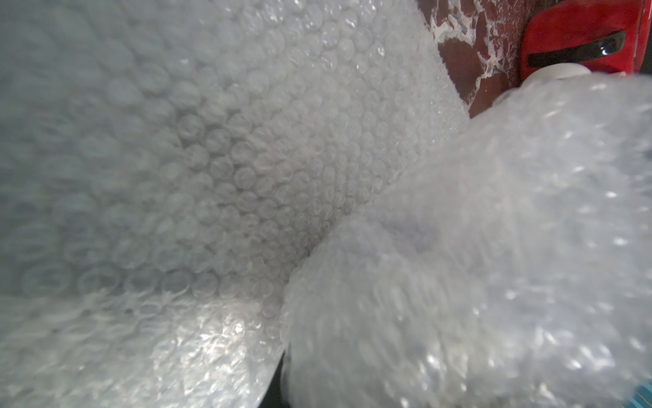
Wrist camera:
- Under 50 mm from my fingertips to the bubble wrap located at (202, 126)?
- no
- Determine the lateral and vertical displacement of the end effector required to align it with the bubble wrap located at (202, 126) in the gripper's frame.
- left by 46 mm, up by 73 mm
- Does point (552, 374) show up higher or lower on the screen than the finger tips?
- lower
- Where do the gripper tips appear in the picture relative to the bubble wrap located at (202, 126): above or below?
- below
